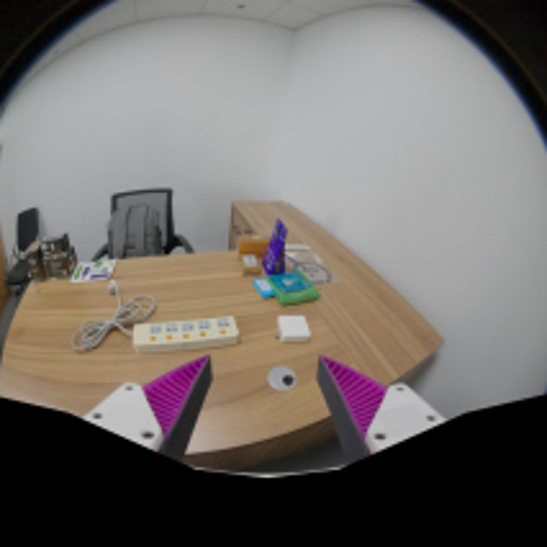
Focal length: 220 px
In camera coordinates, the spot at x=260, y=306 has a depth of 68 cm.
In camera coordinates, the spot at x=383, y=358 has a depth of 56 cm.
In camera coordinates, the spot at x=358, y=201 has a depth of 111 cm.
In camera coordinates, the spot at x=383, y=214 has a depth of 97 cm.
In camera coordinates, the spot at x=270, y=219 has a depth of 136 cm.
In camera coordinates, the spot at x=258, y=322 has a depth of 62 cm.
